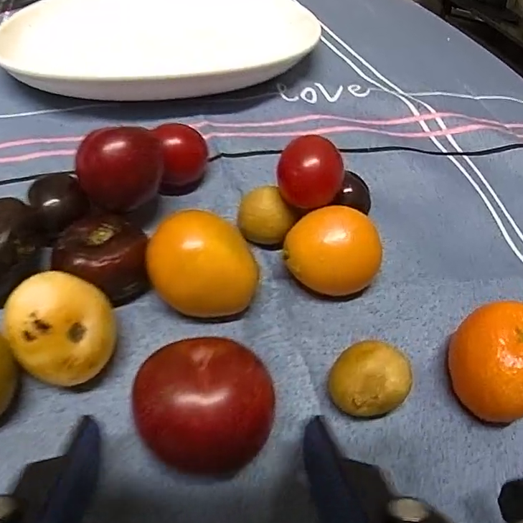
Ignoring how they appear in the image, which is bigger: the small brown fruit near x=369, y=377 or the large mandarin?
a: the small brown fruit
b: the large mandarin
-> b: the large mandarin
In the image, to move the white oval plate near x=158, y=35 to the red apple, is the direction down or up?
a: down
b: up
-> a: down
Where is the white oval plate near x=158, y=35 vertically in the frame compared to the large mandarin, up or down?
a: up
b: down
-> a: up
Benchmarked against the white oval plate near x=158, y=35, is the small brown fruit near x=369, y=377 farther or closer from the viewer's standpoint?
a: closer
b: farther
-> a: closer
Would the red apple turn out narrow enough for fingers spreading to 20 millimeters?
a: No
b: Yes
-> a: No
